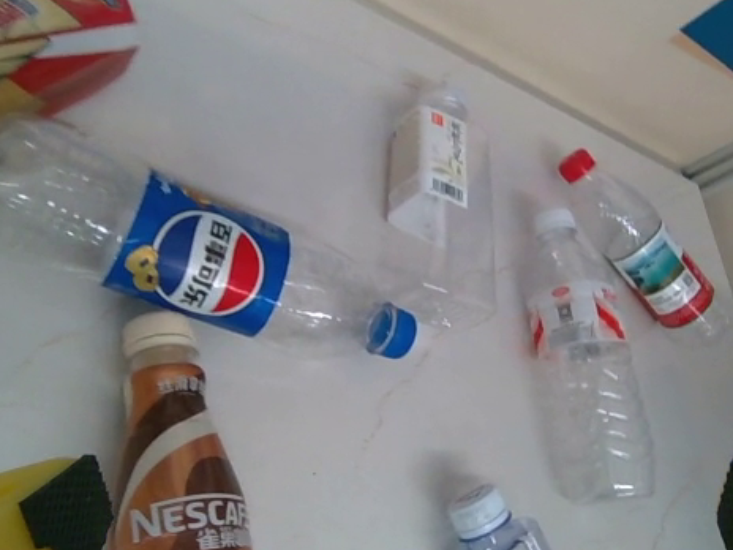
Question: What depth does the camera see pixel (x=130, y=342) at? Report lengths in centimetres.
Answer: 29.0 cm.

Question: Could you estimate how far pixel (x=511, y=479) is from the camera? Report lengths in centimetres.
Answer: 41.8 cm.

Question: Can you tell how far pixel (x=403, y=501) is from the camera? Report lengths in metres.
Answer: 0.364 m.

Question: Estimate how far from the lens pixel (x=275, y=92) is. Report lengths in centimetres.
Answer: 42.7 cm.

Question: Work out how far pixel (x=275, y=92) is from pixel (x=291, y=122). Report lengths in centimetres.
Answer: 2.4 cm.

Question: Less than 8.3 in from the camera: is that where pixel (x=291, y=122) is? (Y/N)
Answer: N.

